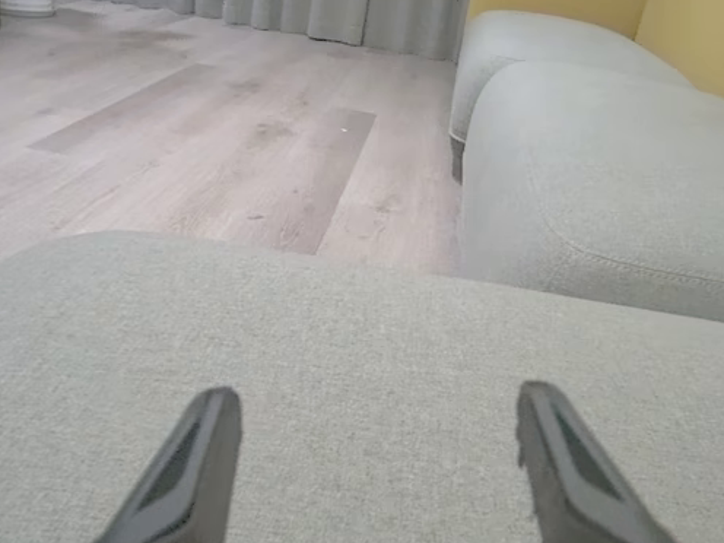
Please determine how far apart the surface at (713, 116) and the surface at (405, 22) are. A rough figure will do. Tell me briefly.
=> Best guess: 2.8 metres.
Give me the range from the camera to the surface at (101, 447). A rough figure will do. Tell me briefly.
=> 0.3 metres from the camera.
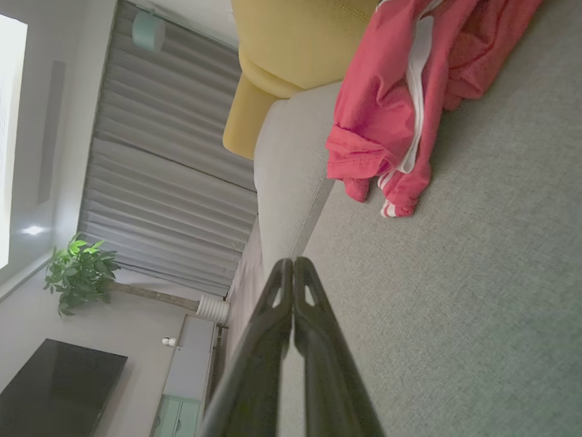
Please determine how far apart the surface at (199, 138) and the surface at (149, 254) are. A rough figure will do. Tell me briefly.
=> Best guess: 1.7 metres.
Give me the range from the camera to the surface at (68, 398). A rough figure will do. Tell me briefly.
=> 2.2 metres from the camera.
